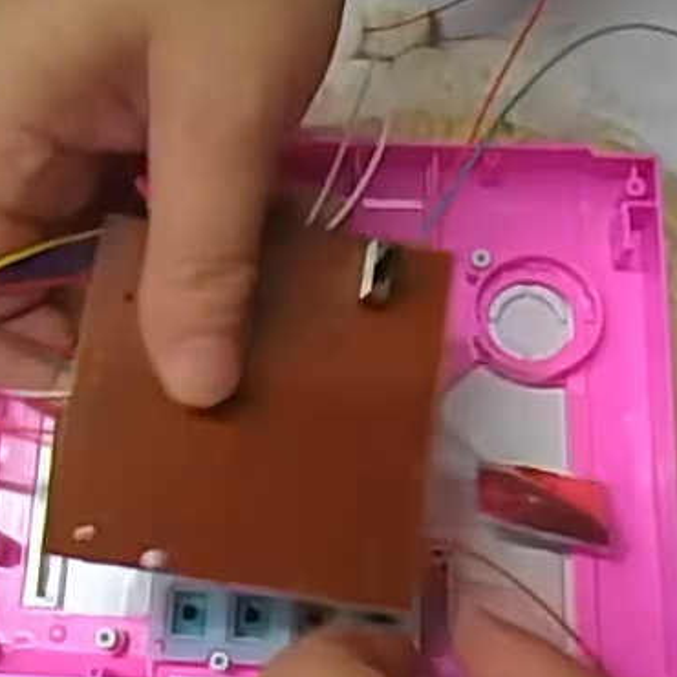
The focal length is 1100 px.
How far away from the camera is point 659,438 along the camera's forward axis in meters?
0.265

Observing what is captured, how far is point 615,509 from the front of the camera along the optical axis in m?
0.259

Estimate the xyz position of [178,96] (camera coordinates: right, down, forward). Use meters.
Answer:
(-0.027, -0.041, 0.185)

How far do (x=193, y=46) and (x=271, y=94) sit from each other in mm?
16

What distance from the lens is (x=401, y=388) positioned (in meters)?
0.221

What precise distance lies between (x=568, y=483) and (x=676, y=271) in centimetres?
6.1

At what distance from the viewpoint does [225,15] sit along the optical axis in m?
0.182

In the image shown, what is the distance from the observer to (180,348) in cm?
20.1

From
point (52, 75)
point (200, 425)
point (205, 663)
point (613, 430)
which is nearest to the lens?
point (52, 75)

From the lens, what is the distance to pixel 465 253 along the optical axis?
0.904 ft

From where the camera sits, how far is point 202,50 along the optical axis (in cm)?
18.3

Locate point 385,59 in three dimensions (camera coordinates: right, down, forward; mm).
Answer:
(14, -84, 331)

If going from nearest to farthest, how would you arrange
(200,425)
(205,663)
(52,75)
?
(52,75) < (200,425) < (205,663)

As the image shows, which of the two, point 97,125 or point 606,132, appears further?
point 606,132

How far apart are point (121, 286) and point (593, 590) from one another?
126 millimetres

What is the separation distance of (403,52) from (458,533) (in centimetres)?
14.9

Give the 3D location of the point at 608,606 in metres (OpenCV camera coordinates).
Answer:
(0.060, 0.060, 0.250)

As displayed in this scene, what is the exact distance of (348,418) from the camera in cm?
21.8

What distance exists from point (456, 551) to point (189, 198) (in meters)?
0.114

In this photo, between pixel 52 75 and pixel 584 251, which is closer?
pixel 52 75

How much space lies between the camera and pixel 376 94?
326mm
